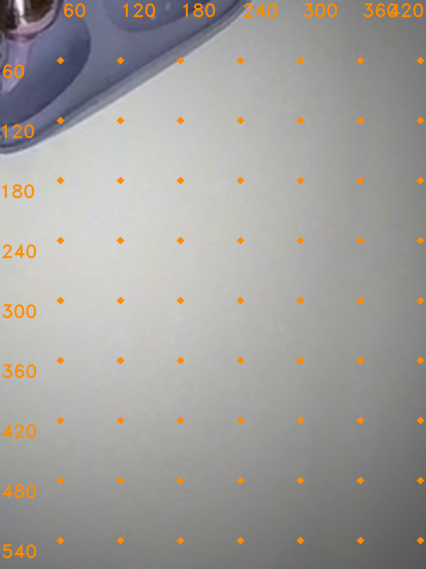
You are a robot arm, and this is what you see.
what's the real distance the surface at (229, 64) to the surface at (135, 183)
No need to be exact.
0.11m

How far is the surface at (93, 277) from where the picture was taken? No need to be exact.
0.60m

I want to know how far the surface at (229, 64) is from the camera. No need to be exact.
0.66m

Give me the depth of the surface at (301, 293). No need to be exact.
0.60m

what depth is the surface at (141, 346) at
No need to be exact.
0.59m

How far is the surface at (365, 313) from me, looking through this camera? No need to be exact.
0.60m

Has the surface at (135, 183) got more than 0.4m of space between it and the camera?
yes

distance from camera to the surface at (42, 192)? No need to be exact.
0.62m

